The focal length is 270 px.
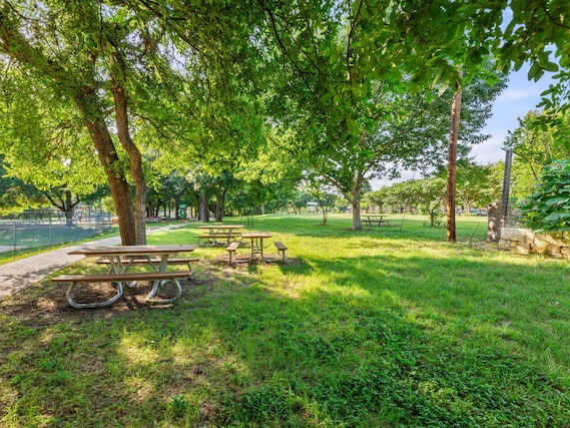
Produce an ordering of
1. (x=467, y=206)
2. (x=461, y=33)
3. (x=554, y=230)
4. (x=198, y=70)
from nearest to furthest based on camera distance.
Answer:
(x=461, y=33) → (x=198, y=70) → (x=554, y=230) → (x=467, y=206)

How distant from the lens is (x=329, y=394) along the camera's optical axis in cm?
244

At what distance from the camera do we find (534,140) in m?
18.7

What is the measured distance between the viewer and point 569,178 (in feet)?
28.0

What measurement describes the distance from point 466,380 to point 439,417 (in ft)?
2.27

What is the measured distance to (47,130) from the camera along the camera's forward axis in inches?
279

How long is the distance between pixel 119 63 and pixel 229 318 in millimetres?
4613

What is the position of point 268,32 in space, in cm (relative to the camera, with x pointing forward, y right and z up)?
(329, -20, 217)

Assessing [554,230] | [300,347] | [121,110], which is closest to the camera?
[300,347]

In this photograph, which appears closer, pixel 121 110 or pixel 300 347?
pixel 300 347

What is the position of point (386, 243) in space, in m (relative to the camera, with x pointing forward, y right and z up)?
(12.17, 4.35, -1.26)

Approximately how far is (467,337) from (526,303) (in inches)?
80.6

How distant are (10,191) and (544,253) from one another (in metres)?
37.9

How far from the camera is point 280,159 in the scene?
1247cm

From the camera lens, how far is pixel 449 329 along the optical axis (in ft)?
12.4

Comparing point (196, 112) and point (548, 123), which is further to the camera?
point (196, 112)

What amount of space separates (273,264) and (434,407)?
569cm

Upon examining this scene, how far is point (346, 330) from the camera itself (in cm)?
366

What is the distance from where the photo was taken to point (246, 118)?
4.52 meters

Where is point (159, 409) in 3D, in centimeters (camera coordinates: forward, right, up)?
(221, -103, -160)

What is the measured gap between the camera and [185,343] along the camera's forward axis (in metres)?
3.25

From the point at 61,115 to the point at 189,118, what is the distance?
428 centimetres

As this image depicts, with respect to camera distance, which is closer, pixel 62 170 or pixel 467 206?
pixel 62 170
